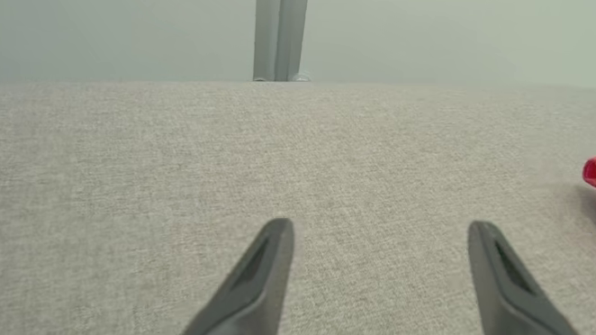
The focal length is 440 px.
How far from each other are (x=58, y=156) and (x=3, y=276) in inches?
3.25

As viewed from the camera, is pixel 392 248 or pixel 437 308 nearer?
pixel 437 308

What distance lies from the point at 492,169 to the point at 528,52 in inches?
25.56

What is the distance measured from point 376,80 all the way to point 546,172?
490mm

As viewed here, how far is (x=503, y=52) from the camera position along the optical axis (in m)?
0.790

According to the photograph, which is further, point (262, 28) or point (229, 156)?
point (262, 28)

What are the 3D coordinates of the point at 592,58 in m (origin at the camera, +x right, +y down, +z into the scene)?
(0.614, -0.233, 0.855)

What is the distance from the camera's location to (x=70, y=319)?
0.524ft

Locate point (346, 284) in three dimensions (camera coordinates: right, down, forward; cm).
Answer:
(2.1, 5.0, 18.3)

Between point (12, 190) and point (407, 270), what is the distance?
0.598ft

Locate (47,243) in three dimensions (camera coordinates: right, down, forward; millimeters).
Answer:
(-100, 31, 188)

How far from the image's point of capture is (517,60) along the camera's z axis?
0.810m

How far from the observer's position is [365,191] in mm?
241

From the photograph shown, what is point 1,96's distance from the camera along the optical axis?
0.301 meters

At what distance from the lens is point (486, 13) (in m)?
0.735

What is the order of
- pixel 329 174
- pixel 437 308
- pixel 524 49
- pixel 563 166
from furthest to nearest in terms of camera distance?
pixel 524 49 → pixel 563 166 → pixel 329 174 → pixel 437 308

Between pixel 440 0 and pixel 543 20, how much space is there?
0.770ft

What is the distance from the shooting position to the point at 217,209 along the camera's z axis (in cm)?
21.6

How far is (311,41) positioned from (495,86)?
0.311m

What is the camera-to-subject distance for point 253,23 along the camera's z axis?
25.00 inches

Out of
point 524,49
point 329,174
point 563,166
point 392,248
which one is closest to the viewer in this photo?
point 392,248

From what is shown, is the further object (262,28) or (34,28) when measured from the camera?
(262,28)

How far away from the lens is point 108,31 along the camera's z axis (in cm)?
58.7
